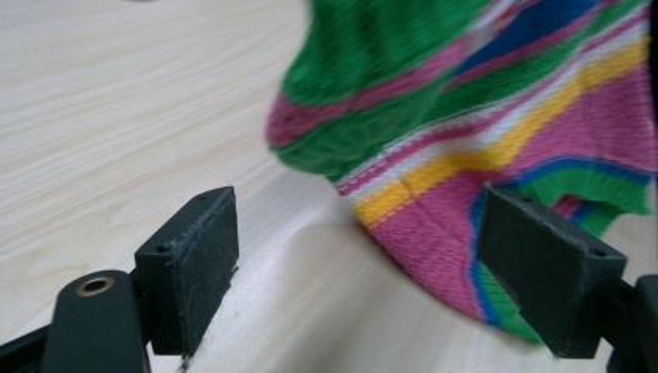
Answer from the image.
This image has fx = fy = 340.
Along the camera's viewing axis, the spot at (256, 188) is 20 cm out.
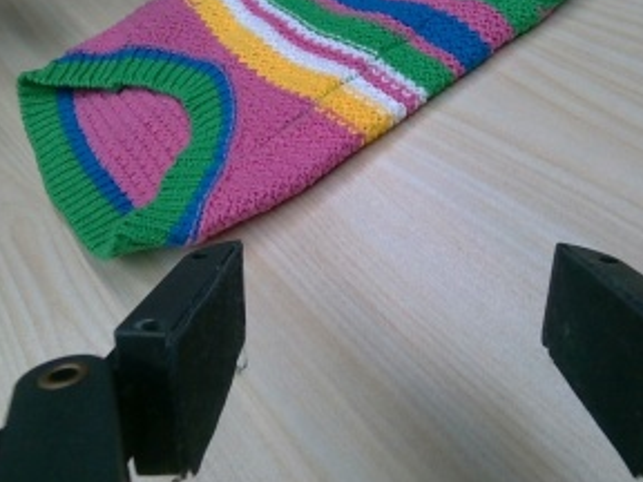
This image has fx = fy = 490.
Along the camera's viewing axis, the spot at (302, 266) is 16 cm out.
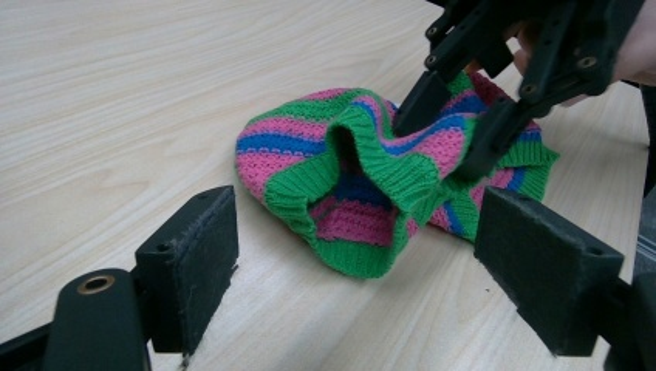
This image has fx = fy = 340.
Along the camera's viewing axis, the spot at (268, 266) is 16 cm out.
